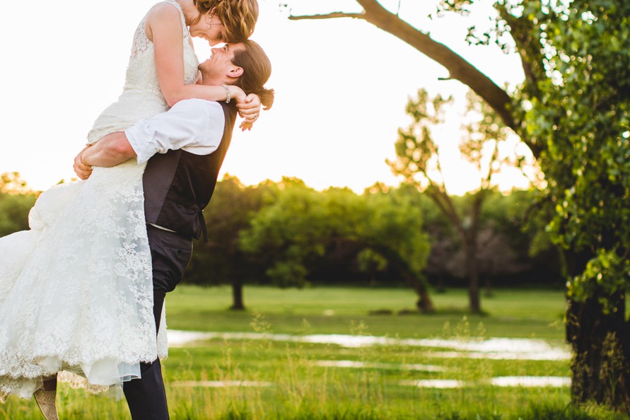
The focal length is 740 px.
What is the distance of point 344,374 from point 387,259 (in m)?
28.5

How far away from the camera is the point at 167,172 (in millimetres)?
3873

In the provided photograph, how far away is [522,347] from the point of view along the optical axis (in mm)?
20666

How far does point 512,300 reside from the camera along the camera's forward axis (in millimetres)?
59077

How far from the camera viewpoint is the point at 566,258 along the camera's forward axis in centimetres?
862

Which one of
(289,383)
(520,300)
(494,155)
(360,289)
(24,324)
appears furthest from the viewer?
(360,289)

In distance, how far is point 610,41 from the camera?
6.08 metres

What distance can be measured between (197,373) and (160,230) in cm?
1078

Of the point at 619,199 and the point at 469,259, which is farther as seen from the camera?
the point at 469,259

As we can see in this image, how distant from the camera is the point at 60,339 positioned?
352cm

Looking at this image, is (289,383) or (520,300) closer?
(289,383)

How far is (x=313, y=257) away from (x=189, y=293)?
21.3 meters

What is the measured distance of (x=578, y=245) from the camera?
654 cm

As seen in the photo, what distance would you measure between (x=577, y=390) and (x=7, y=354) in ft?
21.5

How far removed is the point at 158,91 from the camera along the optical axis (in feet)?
13.1

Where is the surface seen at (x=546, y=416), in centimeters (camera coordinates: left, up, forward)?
(-202, -180, 660)

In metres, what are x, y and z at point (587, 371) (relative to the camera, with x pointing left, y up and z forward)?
(-3.00, -1.77, 8.31)

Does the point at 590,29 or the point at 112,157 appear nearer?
the point at 112,157

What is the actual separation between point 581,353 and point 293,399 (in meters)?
3.43

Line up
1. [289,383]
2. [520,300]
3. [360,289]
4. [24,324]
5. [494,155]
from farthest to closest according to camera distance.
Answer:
[360,289]
[520,300]
[494,155]
[289,383]
[24,324]

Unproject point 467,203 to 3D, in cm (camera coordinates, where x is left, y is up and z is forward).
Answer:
(-1568, 64, 7736)

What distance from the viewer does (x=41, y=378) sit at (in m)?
3.68

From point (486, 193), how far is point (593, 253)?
33.2 meters
